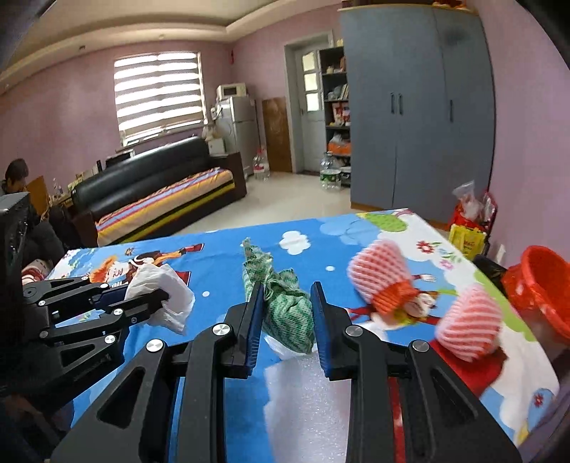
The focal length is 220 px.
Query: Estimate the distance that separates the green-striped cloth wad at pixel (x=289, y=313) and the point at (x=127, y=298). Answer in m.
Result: 0.121
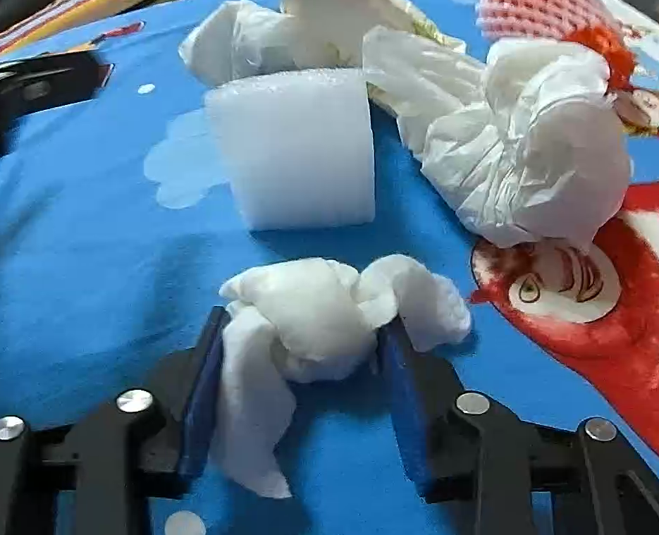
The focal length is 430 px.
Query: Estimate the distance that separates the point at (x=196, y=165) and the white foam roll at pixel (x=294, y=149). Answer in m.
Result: 0.080
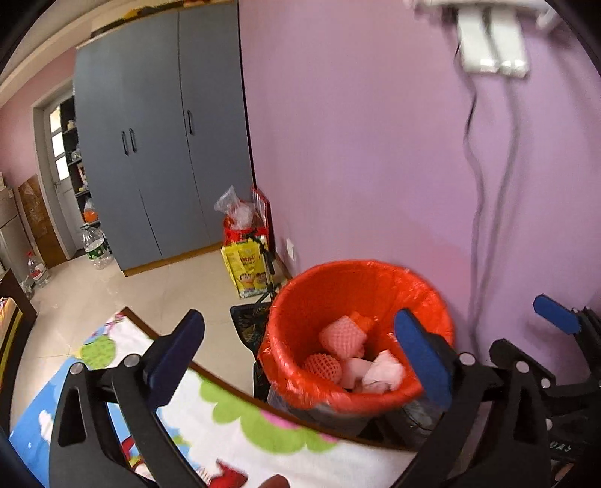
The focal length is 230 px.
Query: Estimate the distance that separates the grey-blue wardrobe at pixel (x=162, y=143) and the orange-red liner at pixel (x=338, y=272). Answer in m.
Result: 1.416
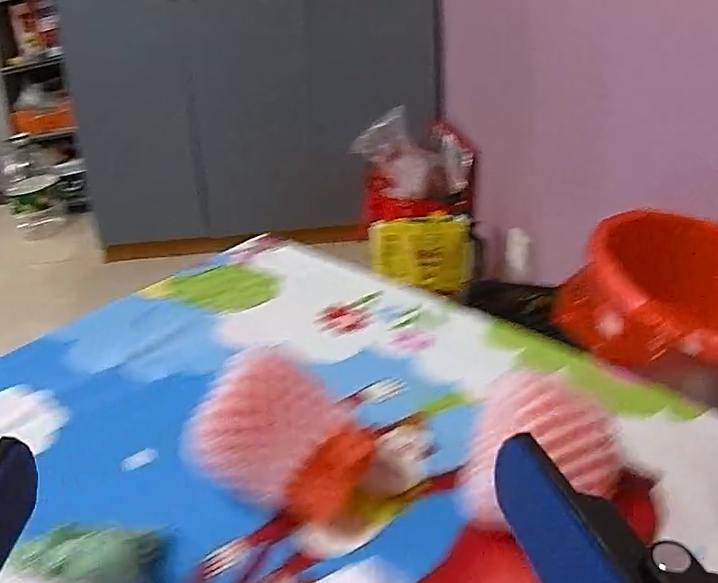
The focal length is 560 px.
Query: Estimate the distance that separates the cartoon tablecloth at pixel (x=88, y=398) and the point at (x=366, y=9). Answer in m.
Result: 1.556
